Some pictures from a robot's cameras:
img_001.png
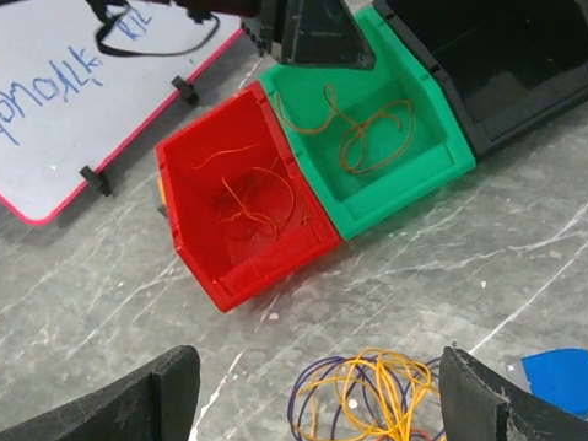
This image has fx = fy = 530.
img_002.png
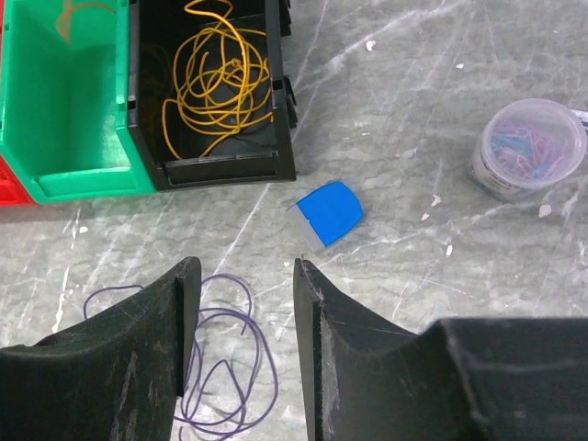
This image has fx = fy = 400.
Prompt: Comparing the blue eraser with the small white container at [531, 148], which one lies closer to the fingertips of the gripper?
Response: the blue eraser

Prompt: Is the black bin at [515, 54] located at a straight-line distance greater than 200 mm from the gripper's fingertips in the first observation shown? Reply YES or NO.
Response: YES

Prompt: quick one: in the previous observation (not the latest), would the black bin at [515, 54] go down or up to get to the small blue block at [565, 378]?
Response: down

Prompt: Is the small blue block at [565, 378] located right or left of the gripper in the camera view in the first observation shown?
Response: right

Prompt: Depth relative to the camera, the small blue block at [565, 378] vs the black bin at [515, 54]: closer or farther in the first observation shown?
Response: closer

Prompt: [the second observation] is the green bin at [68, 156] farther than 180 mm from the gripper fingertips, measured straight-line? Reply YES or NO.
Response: YES

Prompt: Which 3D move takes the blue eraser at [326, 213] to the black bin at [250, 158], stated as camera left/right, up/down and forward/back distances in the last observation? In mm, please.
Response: 60 mm to the left, 43 mm up, 4 mm back

